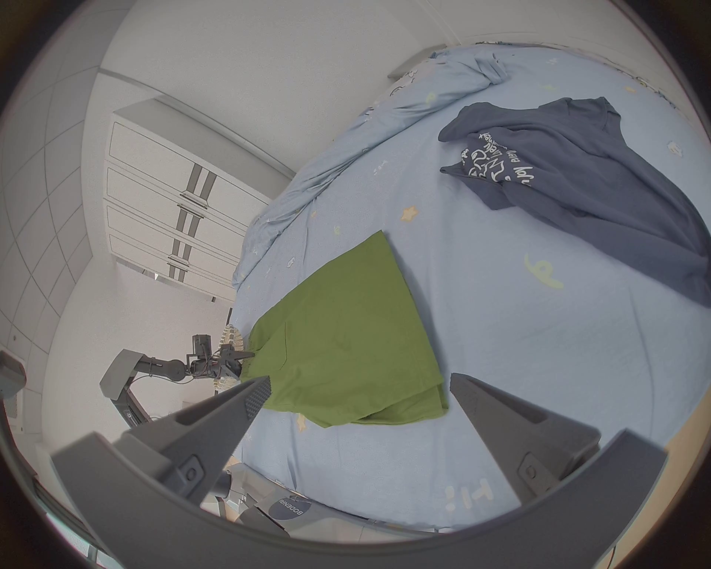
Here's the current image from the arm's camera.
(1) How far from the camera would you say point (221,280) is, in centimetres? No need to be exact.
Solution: About 185cm
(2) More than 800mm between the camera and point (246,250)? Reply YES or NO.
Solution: YES
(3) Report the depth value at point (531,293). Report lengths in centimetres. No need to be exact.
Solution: About 15cm
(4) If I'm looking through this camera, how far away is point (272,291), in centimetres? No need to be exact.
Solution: About 67cm
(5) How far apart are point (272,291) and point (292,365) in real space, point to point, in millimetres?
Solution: About 383mm
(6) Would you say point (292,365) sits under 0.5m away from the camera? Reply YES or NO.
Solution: YES
